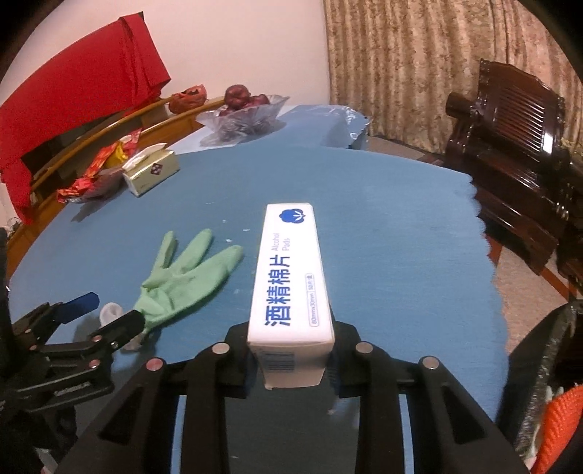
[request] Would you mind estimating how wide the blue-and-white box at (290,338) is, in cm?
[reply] 3.1 cm
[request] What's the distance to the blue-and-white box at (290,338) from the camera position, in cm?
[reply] 7.7 cm
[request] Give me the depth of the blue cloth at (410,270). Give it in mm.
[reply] 184 mm
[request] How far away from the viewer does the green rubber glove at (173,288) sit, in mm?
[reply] 189 mm
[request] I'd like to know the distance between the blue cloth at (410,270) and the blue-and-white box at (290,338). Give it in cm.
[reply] 15.3 cm
